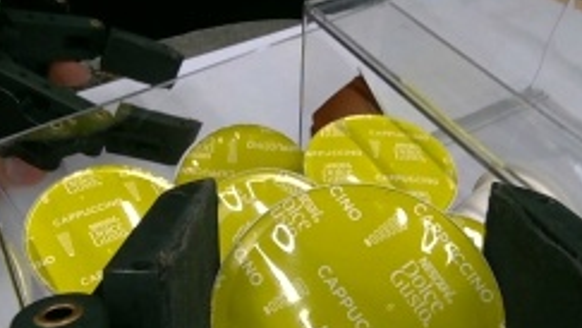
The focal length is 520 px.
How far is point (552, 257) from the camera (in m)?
0.08
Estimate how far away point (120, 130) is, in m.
0.18
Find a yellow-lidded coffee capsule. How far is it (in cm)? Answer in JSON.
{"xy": [87, 209], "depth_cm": 16.4}
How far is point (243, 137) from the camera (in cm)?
18.3
